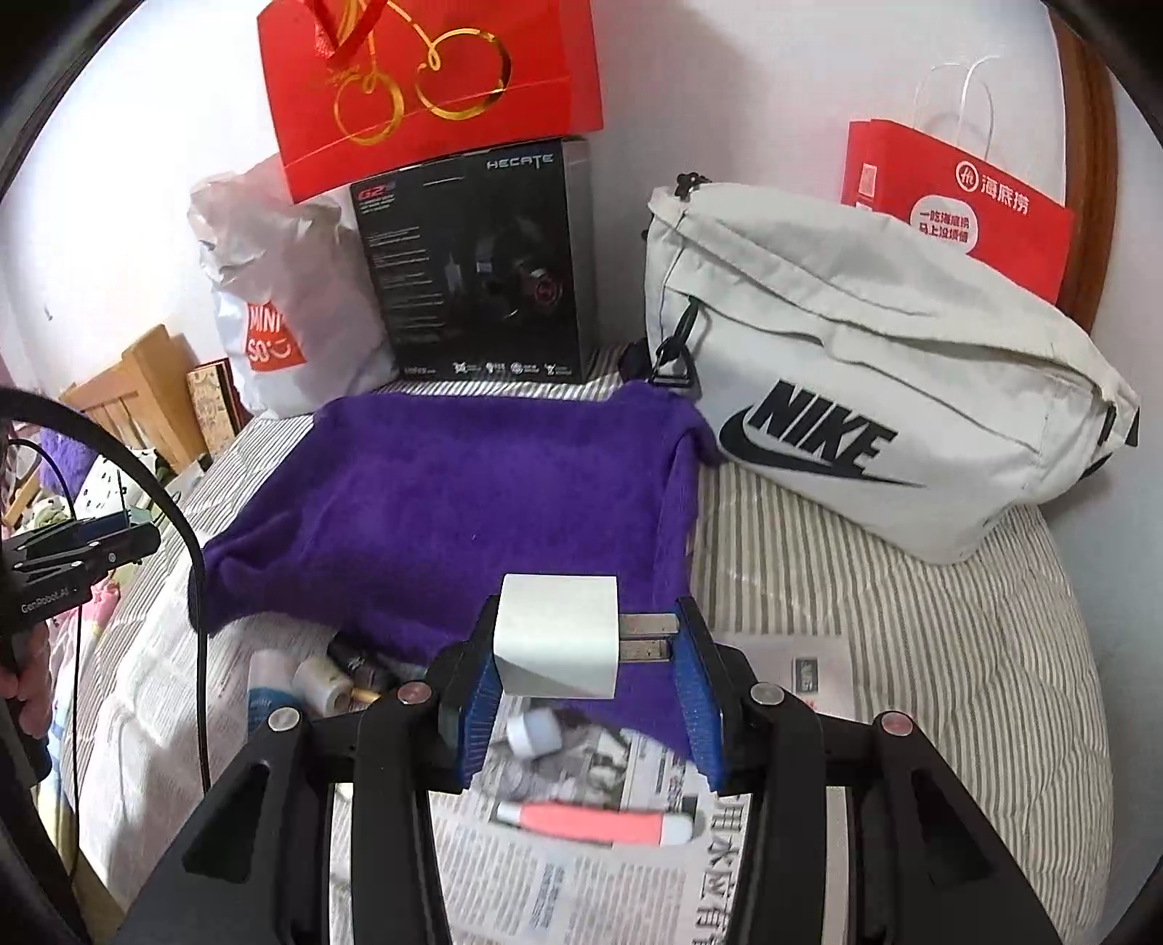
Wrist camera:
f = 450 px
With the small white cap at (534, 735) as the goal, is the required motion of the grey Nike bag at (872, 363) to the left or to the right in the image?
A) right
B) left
B
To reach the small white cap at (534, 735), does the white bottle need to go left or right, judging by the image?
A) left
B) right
B
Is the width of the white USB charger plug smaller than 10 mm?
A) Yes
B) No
B
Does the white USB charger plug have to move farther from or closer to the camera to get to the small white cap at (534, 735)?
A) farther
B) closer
A
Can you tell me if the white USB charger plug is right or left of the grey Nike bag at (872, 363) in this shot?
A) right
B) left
B
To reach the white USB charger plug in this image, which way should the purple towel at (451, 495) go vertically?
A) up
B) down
B
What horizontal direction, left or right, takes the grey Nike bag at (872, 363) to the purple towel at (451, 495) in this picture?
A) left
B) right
A
